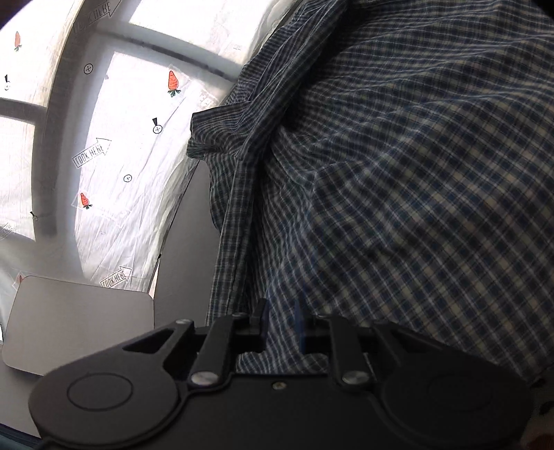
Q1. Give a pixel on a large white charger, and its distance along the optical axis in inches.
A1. I'd need a view that shows the large white charger, and this one doesn't.

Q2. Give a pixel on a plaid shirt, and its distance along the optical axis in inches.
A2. (398, 172), 6.0 inches

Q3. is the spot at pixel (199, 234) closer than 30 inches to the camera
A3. yes

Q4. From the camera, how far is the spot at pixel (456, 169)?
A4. 4.7 inches

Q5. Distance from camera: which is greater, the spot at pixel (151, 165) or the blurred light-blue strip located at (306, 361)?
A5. I can't tell, because I don't see any blurred light-blue strip.

